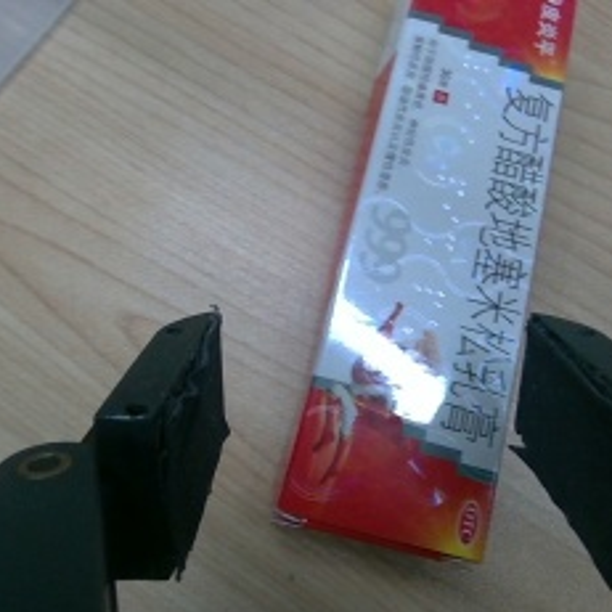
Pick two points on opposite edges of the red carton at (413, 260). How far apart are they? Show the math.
Actual size ≈ 4.0 cm
Endpoints: (343, 246), (529, 284)
Size in the image = sqrt((529 - 343)^2 + (284 - 246)^2) = 190 px
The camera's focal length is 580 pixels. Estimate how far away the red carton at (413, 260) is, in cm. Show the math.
Distance = focal length * actual size / size in the image = 580 * 4.0 / 190 = 12.2 cm
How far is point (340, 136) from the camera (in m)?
0.153
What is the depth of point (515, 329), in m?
0.118
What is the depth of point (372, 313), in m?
0.117
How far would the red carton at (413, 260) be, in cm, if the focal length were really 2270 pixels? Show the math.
Distance = focal length * actual size / size in the image = 2270 * 4.0 / 190 = 47.8 cm
